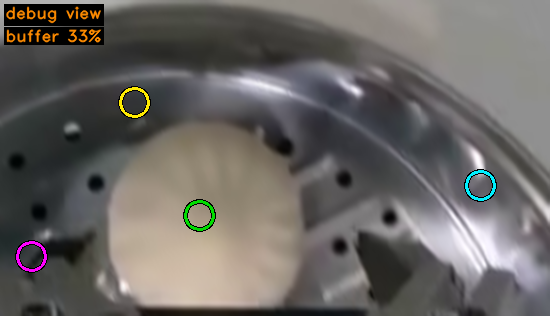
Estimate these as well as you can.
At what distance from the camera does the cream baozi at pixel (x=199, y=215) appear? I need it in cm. It's about 23.1 centimetres away.
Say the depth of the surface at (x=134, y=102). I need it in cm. Maybe 27.3 centimetres.
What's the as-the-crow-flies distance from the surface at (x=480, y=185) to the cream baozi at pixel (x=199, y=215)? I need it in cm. Roughly 9.8 centimetres in a straight line.
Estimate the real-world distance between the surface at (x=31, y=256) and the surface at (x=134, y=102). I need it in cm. About 7.4 centimetres.
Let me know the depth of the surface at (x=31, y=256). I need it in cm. Somewhere near 25.8 centimetres.
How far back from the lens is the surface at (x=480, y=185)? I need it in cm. Estimated at 24.1 centimetres.
